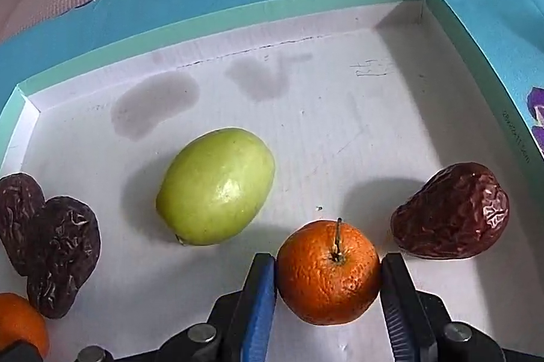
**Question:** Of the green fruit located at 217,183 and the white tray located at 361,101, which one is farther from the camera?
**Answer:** the white tray

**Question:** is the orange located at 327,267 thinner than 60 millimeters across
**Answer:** yes

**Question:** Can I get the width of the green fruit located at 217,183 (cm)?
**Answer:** 4.6 centimeters

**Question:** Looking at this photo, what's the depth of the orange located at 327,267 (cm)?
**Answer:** 10.8 centimeters

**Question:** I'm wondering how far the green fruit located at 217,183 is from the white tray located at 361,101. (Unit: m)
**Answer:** 0.089 meters

